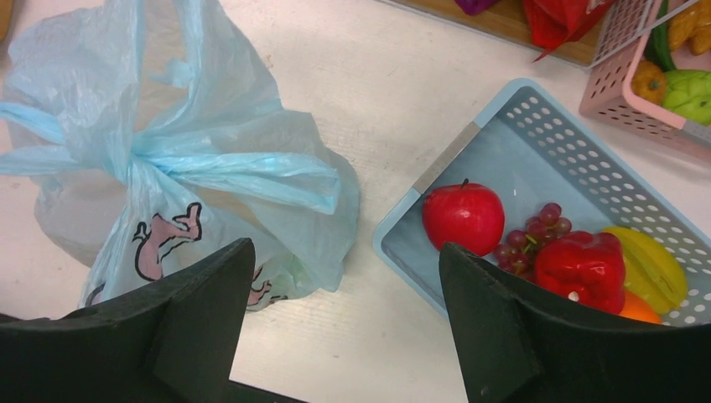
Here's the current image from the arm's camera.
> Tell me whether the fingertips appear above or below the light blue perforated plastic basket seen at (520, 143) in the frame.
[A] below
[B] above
A
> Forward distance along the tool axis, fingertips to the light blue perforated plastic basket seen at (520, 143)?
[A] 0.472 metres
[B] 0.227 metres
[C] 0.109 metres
B
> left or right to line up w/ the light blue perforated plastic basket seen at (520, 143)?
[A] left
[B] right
B
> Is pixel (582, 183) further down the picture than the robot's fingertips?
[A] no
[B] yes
A
